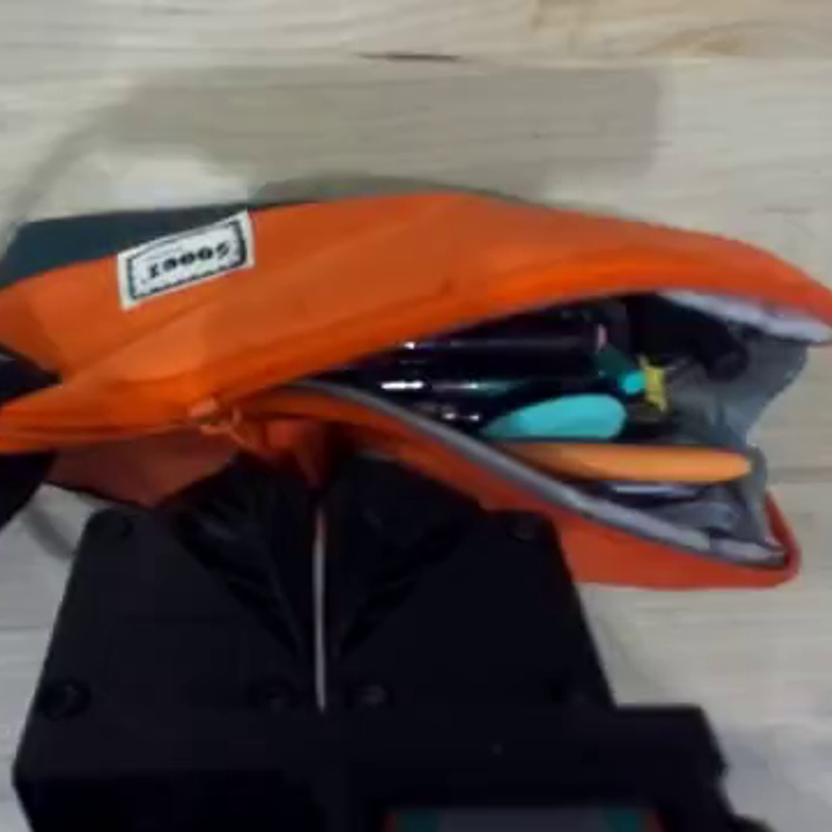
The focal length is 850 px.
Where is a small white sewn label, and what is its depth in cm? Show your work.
Pixel: (188, 257)
Endpoints: (120, 281), (253, 235)
Size in the image = sqrt((253 - 120)^2 + (281 - 235)^2) = 141 px
Real size: about 3.7 cm
Distance from the camera = focal length * real size / size in the image = 850 * 3.7 / 141 = 22.3 cm
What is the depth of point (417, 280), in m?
0.184
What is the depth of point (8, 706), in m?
0.288
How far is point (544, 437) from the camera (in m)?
0.232
